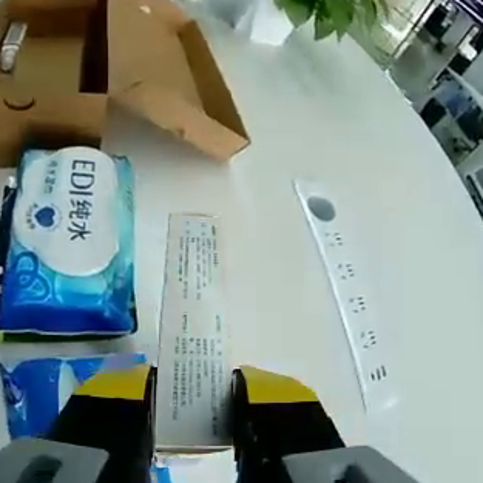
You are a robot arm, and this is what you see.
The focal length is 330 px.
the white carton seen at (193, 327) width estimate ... 2.5 cm
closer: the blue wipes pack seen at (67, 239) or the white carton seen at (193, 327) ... the white carton
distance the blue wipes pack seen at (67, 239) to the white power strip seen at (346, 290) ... 29.3 cm
